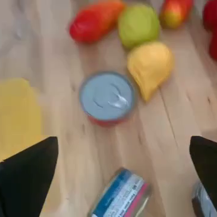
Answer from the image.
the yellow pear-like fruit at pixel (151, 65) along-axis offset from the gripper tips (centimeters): 20.9
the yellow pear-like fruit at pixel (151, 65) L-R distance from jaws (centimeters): right by 5.4
